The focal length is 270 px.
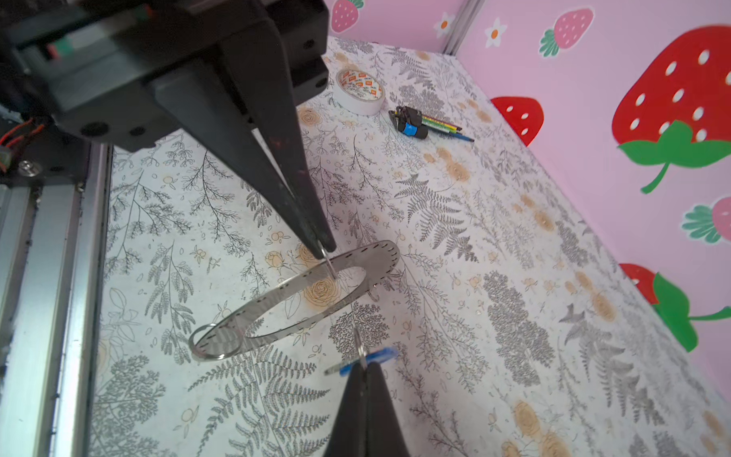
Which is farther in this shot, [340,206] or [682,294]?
[682,294]

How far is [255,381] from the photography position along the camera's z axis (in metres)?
0.231

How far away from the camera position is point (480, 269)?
0.371 m

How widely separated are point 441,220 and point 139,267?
0.352m

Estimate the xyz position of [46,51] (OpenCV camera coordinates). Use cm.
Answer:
(-9.2, -4.8, 7.7)

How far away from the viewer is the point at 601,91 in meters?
0.496

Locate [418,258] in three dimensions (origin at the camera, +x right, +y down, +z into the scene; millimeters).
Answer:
(67, 36, 348)

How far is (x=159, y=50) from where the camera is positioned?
0.270 feet

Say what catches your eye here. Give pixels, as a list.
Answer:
- keyring [377,254]
- keys [381,353]

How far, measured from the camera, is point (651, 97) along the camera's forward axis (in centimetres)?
44.2

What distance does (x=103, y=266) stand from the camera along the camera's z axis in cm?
23.9

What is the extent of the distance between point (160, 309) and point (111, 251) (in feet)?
0.234

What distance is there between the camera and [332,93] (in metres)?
0.472

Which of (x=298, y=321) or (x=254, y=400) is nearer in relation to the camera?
(x=254, y=400)

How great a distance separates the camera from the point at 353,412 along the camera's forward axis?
0.071 m

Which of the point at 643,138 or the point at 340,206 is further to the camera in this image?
the point at 643,138

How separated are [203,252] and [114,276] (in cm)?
6.9

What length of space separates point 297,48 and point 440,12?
0.745 m
